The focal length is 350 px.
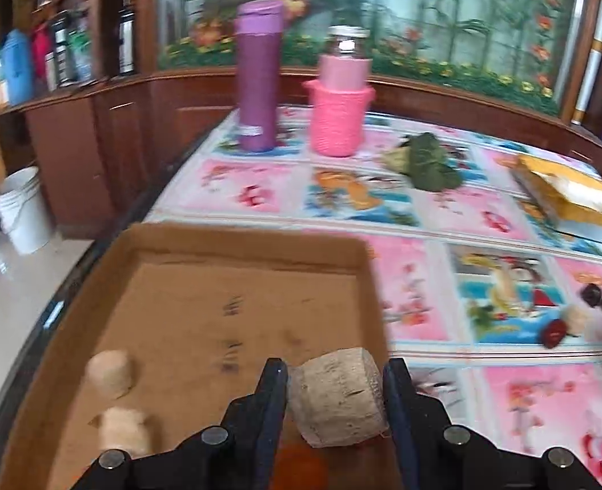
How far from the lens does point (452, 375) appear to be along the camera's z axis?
217 mm

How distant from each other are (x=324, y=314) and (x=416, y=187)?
25.6 centimetres

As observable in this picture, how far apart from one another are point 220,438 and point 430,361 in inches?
7.62

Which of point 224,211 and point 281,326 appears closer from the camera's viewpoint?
point 281,326

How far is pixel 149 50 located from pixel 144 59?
4.5 centimetres

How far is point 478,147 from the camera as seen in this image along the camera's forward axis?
0.56m

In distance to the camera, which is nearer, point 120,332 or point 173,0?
point 120,332

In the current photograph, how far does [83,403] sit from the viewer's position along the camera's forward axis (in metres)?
0.18

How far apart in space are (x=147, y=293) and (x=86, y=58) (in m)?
1.55

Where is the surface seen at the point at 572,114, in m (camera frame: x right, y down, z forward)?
(1.192, -0.632, 1.154)

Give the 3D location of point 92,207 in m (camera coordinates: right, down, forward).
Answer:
(-0.983, -0.192, 1.441)

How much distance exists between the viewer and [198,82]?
124.7 cm

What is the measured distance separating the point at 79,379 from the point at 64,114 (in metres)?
1.44

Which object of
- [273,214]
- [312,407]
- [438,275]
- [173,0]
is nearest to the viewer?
[312,407]

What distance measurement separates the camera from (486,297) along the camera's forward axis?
281 mm

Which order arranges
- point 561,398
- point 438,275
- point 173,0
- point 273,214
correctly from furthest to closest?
point 173,0, point 273,214, point 438,275, point 561,398

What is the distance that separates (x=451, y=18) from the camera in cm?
110.1

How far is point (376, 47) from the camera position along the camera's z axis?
3.993 feet

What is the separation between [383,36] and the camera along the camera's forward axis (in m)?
1.19

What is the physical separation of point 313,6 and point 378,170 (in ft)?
3.42

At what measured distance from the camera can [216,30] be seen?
3.878 feet

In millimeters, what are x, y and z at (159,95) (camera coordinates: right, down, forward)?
(-598, -625, 1286)

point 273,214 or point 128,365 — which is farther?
point 273,214
